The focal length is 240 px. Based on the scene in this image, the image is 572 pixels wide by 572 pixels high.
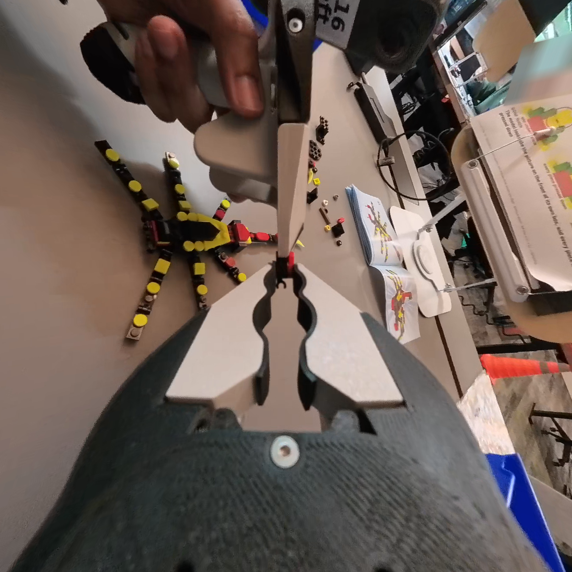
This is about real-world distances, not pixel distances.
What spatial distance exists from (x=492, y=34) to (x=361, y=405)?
2.319m

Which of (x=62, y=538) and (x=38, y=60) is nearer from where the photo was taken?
(x=62, y=538)

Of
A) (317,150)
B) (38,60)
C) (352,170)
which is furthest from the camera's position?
(352,170)

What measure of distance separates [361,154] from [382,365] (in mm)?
492

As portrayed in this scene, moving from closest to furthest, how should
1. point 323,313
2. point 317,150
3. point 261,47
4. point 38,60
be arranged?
point 323,313
point 261,47
point 38,60
point 317,150

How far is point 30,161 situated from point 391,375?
9.28 inches

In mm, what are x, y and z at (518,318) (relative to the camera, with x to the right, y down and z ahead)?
(318, 45, 329)

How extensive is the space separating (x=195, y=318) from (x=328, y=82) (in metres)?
0.558

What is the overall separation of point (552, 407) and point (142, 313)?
231.53 inches

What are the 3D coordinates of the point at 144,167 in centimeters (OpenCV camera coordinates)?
(-11.6, -9.7, 19.7)

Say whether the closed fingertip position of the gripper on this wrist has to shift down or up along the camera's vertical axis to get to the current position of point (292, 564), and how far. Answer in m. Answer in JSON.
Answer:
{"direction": "down", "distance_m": 0.058}

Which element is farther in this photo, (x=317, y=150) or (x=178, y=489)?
(x=317, y=150)

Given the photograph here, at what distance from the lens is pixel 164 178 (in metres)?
0.205

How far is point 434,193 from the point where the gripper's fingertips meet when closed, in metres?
2.218

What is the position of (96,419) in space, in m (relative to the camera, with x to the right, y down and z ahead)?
(-0.110, 0.077, 0.139)

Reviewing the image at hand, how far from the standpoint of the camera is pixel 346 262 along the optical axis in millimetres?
337

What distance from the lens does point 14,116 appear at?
154mm

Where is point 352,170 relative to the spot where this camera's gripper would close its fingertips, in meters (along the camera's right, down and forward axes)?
(0.117, -0.189, 0.271)

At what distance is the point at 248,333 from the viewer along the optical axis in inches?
3.31

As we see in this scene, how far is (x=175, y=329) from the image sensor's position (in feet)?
0.585

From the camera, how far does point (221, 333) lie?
0.275 ft

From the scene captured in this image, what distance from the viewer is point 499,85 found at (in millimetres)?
1537

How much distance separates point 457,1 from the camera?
1453mm

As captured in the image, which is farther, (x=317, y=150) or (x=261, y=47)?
(x=317, y=150)

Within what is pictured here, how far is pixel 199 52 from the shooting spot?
132 millimetres

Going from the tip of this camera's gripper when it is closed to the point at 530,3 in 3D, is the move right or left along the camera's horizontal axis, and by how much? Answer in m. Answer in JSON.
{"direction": "right", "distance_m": 1.257}

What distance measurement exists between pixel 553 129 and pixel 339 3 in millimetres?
363
